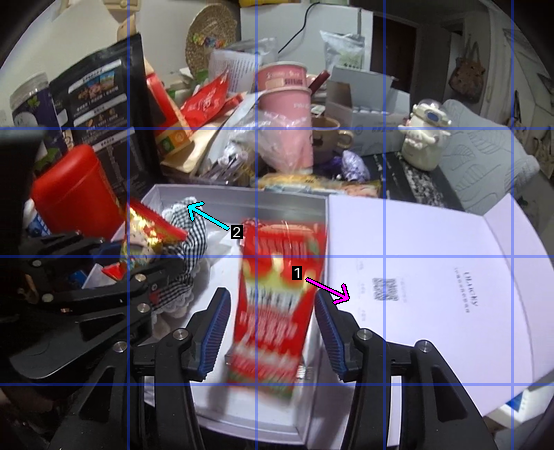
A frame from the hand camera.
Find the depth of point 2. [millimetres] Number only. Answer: 193
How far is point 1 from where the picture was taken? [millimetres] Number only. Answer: 137
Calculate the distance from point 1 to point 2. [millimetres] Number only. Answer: 160
